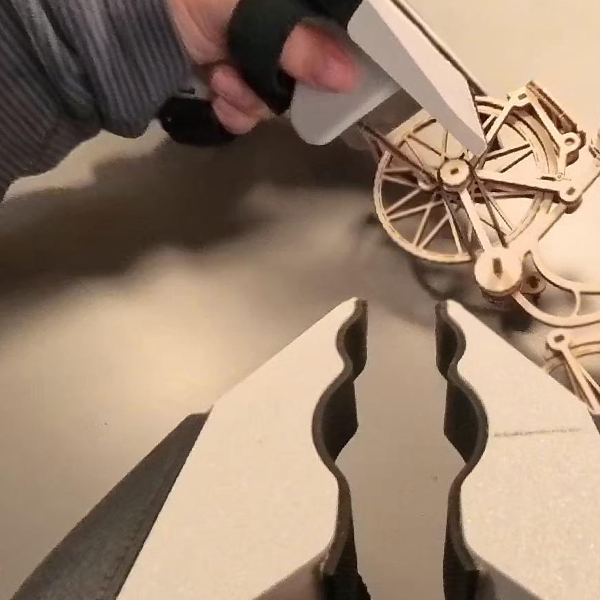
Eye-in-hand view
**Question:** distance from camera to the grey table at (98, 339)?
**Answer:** Approximately 24.3 cm.

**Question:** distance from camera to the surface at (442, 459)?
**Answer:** Approximately 18.0 cm.

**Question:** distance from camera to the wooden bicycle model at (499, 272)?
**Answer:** Approximately 18.6 cm.

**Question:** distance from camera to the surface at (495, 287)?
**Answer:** Approximately 18.5 cm.

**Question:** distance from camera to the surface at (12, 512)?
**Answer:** Approximately 20.4 cm.

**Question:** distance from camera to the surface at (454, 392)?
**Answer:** Approximately 9.9 cm.

